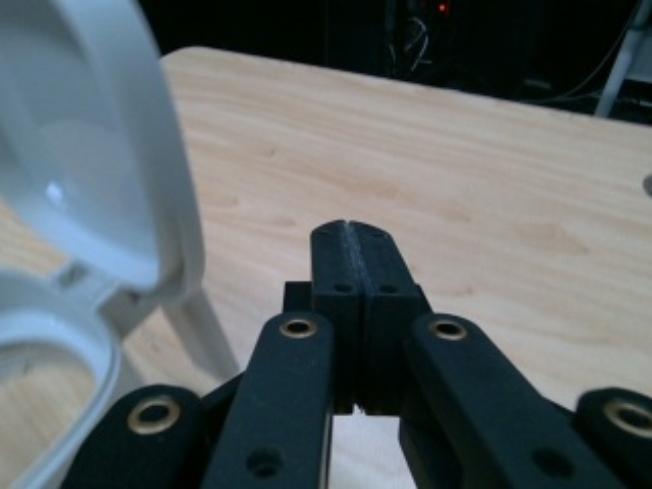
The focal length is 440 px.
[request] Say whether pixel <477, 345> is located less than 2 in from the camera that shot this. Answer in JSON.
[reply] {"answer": false}
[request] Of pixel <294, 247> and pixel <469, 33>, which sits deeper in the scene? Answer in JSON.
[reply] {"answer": "pixel <469, 33>"}
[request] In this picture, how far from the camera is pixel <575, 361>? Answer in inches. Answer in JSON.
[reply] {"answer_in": 8.2}
